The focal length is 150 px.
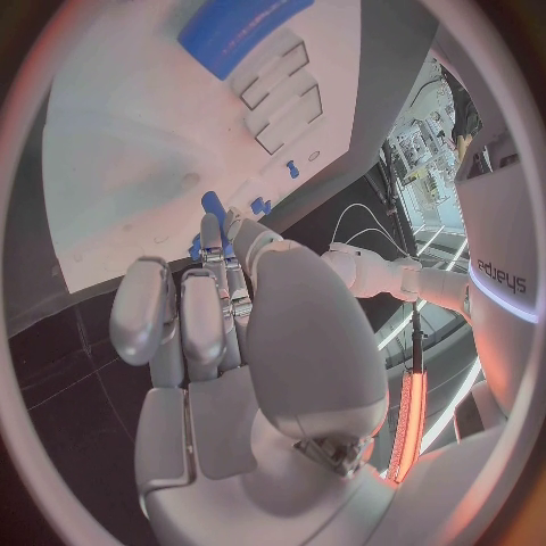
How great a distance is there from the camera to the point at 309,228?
732mm

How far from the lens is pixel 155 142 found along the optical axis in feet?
0.26

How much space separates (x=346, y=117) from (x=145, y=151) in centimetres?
24.3

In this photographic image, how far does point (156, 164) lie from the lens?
0.09 metres

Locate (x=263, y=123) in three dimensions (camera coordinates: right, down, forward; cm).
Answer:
(-0.3, -10.0, 10.6)

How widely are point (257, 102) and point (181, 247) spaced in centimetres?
23.7

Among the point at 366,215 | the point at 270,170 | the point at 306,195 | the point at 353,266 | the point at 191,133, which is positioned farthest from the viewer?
the point at 366,215

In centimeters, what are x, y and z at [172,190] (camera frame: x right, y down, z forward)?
(-9.7, -6.7, 13.1)

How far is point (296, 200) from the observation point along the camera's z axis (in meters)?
0.42

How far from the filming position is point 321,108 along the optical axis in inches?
4.30

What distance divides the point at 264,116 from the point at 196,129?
5.5 centimetres

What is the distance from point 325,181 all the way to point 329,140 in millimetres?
210

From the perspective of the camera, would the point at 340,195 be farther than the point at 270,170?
Yes

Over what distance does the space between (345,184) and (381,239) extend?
292 millimetres

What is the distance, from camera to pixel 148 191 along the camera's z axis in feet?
0.36

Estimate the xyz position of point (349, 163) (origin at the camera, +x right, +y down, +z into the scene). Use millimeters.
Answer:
(227, -242, 348)

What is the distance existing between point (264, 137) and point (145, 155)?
100mm

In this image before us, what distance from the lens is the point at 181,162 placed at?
11.0 cm

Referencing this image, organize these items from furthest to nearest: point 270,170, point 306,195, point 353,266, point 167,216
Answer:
point 306,195, point 353,266, point 270,170, point 167,216

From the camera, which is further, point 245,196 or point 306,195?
point 306,195

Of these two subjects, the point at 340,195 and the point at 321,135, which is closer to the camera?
the point at 321,135

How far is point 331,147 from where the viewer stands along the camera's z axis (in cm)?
22.2

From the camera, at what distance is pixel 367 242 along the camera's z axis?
650 millimetres
